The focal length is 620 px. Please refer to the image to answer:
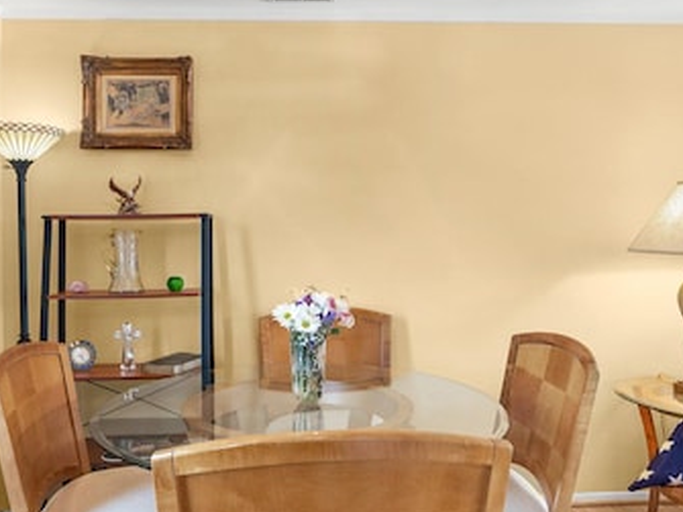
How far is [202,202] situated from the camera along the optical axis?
2909 millimetres

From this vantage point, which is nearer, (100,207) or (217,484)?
(217,484)

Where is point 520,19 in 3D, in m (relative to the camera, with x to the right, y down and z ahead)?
(0.85, -1.13, 3.07)

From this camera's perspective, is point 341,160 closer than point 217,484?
No

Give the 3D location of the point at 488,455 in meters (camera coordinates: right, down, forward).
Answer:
(0.22, 0.30, 0.93)

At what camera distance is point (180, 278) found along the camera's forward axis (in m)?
2.81

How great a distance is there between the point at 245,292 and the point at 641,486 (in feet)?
6.35

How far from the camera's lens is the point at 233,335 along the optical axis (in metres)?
2.93

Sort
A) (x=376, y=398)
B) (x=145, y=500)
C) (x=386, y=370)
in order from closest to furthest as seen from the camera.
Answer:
(x=145, y=500), (x=376, y=398), (x=386, y=370)

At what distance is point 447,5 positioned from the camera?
2.97 m

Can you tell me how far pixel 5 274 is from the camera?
110 inches

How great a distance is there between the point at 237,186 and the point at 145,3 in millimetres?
929

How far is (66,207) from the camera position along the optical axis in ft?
9.34

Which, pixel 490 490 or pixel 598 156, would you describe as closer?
pixel 490 490

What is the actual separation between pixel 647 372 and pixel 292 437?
2.76m

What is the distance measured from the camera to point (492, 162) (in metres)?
3.06

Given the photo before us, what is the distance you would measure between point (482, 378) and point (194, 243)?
1527 millimetres

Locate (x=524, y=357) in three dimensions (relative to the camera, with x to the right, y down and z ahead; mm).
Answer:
(615, 348, 2136)

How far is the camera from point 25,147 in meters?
2.52

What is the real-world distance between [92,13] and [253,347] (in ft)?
5.71

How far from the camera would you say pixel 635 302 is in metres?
3.14

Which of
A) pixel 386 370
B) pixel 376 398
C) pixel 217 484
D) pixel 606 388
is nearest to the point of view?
pixel 217 484

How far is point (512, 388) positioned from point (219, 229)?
4.93 feet
